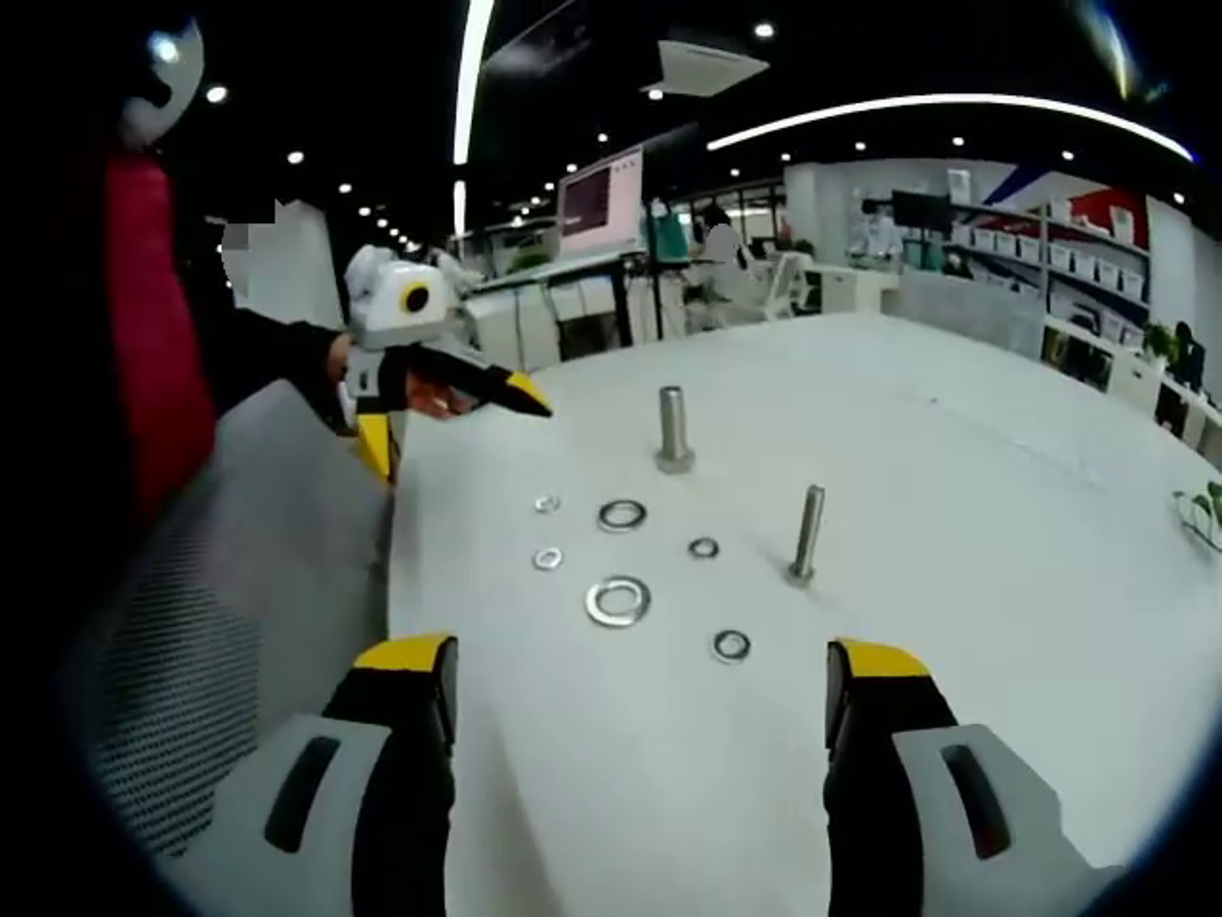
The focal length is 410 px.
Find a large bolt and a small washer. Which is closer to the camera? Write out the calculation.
Large bolt: at (676, 459), depth ≈ 32.2 cm
Small washer: at (732, 644), depth ≈ 18.0 cm
Compare the depths: 18.0 < 32.2
Closer to the camera: small washer
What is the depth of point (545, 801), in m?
0.119
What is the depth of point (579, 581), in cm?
23.2
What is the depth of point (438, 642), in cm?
8.3
